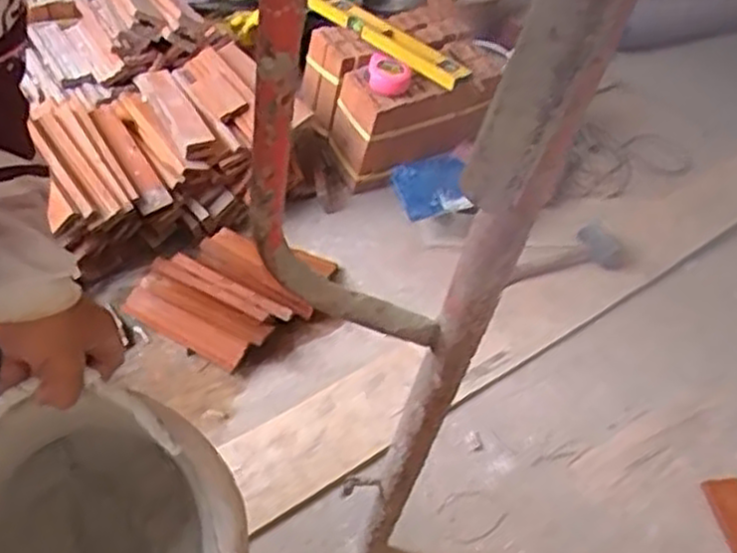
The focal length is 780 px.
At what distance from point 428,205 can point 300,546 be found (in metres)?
0.705

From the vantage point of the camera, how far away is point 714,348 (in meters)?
1.593

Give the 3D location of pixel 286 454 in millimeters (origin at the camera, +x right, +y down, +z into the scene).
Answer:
(-127, 277, 1218)

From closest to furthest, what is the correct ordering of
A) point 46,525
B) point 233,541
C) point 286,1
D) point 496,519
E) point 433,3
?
point 286,1
point 233,541
point 46,525
point 496,519
point 433,3

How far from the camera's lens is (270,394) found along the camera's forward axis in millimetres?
1278

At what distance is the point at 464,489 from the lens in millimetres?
1264

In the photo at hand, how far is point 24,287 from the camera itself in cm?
46.5

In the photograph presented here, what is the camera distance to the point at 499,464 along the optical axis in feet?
4.223

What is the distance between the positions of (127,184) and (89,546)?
80.4 centimetres

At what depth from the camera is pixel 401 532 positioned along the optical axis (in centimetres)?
122.0

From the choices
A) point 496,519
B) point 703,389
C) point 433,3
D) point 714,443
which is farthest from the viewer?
point 433,3

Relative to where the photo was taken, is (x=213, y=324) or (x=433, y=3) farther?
(x=433, y=3)

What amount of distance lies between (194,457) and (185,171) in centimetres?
91.2

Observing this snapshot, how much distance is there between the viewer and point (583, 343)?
5.008ft

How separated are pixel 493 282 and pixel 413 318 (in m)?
0.101

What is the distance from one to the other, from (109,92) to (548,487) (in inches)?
42.15

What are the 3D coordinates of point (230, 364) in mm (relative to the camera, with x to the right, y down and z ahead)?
(-234, 149, 1318)

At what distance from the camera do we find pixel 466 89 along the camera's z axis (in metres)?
1.575

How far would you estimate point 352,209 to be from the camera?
1.602 meters

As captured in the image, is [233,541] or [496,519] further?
[496,519]

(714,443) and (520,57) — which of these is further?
(714,443)

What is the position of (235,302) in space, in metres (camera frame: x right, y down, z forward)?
(-0.232, 0.046, 1.355)

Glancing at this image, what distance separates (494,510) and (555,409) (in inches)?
8.69
